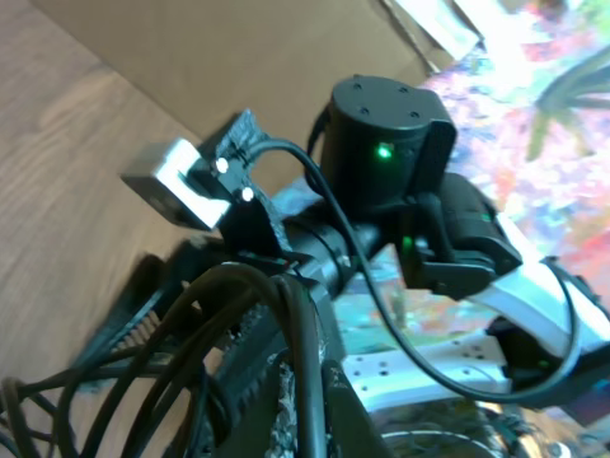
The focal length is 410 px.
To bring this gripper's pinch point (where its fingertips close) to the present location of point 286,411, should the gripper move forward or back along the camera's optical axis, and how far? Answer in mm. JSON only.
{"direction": "back", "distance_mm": 28}

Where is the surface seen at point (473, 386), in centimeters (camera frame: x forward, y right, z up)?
(42.3, 17.5, -16.3)

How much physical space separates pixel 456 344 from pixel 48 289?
46.0 cm

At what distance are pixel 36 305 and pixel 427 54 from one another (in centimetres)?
74.2

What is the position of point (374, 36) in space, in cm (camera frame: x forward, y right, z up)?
(75.3, 12.7, 35.4)

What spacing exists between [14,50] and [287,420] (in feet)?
2.456

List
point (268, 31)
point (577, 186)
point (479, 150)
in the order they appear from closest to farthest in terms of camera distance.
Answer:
point (268, 31) < point (479, 150) < point (577, 186)

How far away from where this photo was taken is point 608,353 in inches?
15.00

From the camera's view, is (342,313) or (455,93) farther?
(342,313)

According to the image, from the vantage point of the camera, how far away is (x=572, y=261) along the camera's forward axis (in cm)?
116.6

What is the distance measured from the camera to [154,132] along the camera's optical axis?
761 millimetres

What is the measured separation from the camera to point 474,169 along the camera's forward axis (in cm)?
95.8

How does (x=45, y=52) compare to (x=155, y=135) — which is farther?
(x=155, y=135)

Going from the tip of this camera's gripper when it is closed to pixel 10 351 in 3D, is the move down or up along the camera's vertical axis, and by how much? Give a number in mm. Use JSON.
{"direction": "down", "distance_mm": 85}

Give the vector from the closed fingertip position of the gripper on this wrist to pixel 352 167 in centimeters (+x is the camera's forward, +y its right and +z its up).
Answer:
(13.7, 2.6, 6.8)

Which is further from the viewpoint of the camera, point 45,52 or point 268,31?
point 268,31

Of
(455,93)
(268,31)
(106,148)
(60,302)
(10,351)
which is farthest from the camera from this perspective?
(455,93)

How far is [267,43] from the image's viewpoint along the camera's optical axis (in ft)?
2.476

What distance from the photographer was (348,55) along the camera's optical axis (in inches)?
30.47

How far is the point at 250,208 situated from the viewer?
8.44 inches

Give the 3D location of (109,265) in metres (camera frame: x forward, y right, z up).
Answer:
(0.540, -0.253, -0.047)

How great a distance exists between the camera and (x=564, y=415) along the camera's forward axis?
1.707m

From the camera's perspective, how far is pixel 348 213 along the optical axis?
25.5 cm

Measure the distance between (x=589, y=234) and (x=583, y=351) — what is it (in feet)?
2.908

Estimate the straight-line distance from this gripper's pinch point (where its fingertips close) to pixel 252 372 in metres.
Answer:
0.071

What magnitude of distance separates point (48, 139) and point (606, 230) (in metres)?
1.287

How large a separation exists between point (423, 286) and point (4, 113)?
0.571m
